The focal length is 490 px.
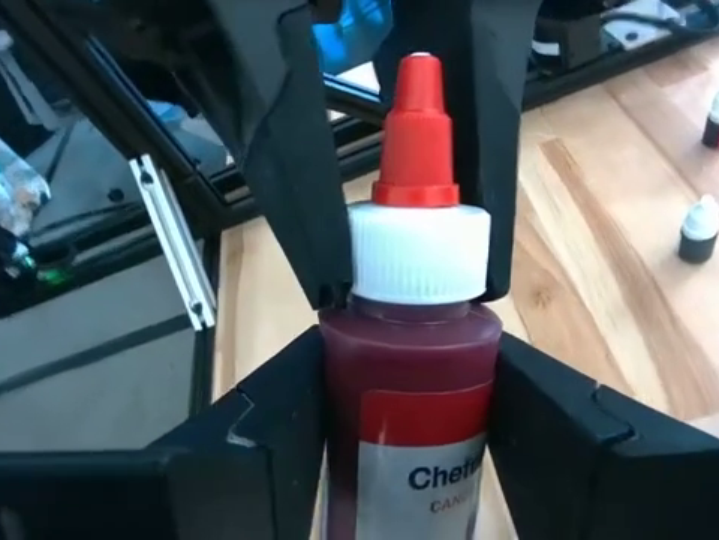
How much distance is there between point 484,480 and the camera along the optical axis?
0.889ft

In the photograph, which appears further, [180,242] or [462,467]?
[180,242]

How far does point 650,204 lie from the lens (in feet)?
1.086

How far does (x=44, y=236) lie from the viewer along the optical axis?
0.565 m

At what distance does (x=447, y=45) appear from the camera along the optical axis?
3.96 inches

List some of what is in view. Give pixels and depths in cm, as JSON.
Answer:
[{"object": "dark red food coloring bottle", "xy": [411, 374], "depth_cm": 8.1}, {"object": "white cap", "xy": [370, 269], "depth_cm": 8.3}]

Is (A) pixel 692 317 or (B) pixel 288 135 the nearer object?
(B) pixel 288 135

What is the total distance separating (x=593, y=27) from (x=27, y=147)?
11.250 ft

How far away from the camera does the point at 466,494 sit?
0.298 feet

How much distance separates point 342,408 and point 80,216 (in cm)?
59.2

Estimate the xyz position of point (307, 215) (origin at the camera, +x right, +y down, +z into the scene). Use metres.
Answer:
(-0.008, -0.009, 0.080)

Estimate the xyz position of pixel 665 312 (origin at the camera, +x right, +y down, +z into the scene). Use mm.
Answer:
(182, 25, 286)

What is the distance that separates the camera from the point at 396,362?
0.080m

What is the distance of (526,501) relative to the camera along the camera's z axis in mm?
84

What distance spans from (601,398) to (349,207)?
1.99 inches

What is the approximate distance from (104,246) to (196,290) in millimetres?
173

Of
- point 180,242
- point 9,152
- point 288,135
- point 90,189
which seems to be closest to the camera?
point 288,135

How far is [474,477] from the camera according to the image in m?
0.092
